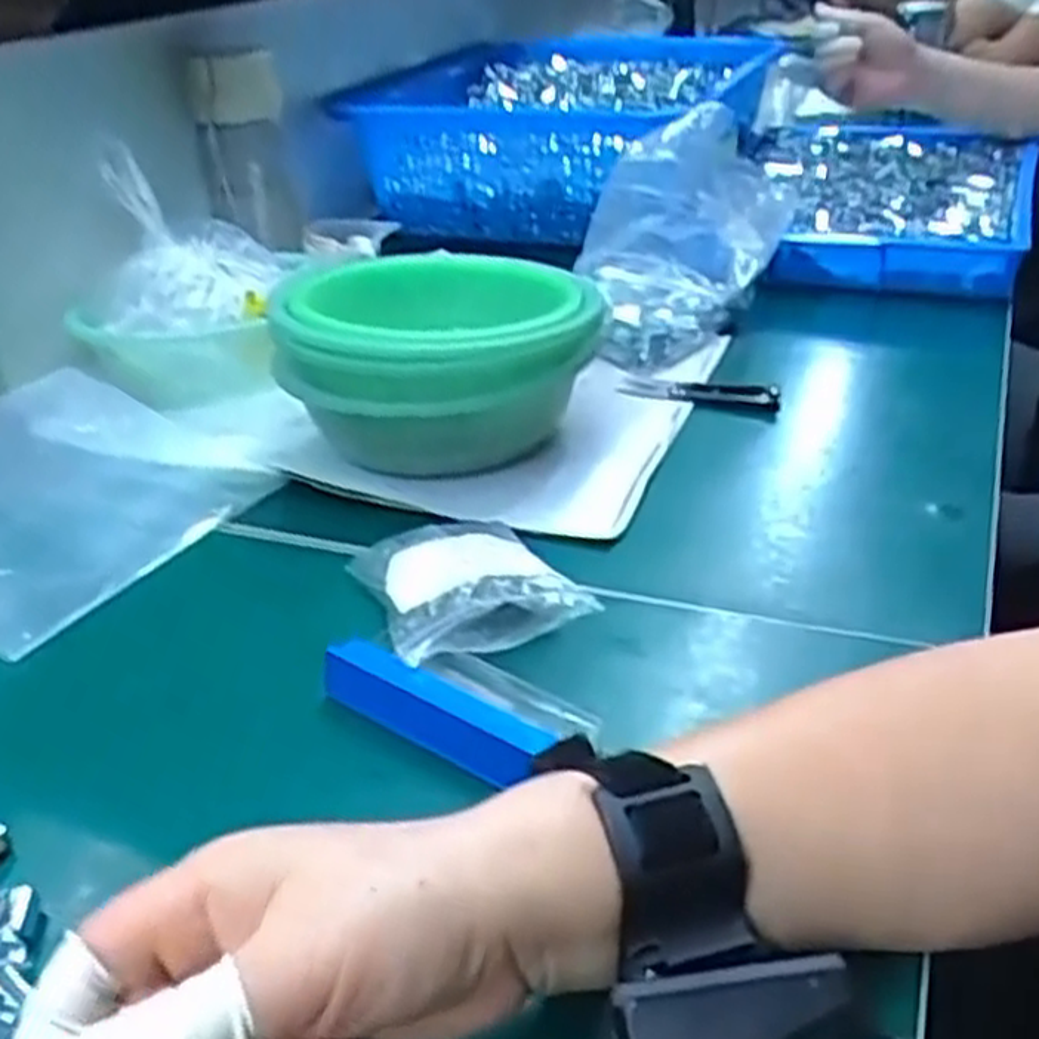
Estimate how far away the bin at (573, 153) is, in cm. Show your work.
Opposite edges: (326, 106), (764, 83)
Actual size ≈ 43.8 cm
Apparent size = √((764 − 326)² + (106 − 83)²) = 439 px
Focal length ≈ 1070 px
Distance from the camera = focal length × actual size ÷ apparent size = 1070 × 43.8 ÷ 439 = 106.8 cm
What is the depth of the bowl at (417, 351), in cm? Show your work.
Opposite edges: (272, 370), (600, 344)
Actual size ≈ 18.9 cm
Apparent size = √((600 − 272)² + (370 − 344)²) = 329 px
Distance from the camera = focal length × actual size ÷ apparent size = 1070 × 18.9 ÷ 329 = 61.5 cm
